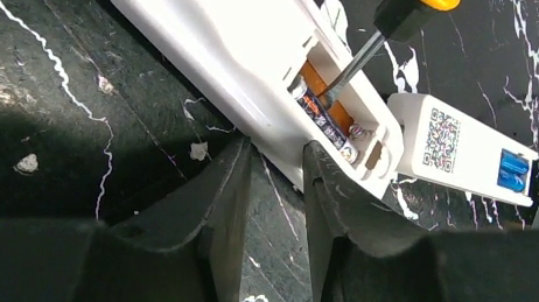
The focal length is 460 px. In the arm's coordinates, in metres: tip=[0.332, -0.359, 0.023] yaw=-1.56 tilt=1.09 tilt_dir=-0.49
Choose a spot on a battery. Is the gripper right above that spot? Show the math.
Battery: at (300, 91)
Going straight down, the gripper lands at: (274, 151)
Error right in the picture ≈ 0.002 m
Error up in the picture ≈ 0.020 m
Picture right, in the arm's axes = (cos(yaw), sin(yaw)) = (cos(-1.56), sin(-1.56)) = (0.011, -1.000)
Picture up, in the arm's axes = (-sin(yaw), cos(yaw)) = (1.000, 0.011)
Move = error right · picture right + error up · picture up = 0.002 · (0.011, -1.000) + 0.020 · (1.000, 0.011) = (0.020, -0.002) m
Goal = tip + move = (0.332, -0.359) + (0.020, -0.002) = (0.352, -0.361) m
Length of the move = √(0.020² + (-0.002)²) = 0.02010 m
Lined up (within 0.02 m)? 0.02010 ≥ 0.02, so no
